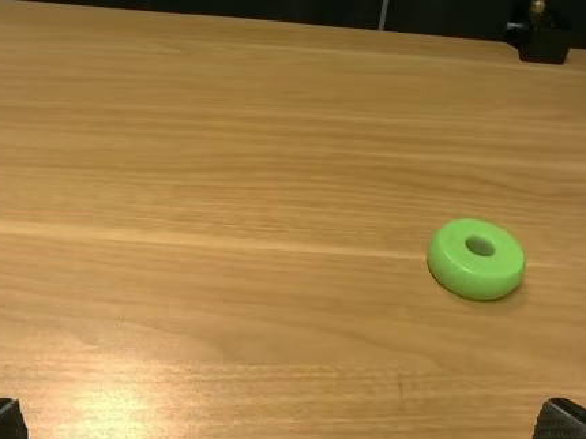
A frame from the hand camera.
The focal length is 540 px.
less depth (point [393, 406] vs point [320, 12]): Point [393, 406].
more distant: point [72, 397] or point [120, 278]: Point [120, 278].
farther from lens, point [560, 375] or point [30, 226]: Point [30, 226].
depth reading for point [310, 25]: 0.582 meters.
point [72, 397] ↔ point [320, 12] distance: 0.524 meters.
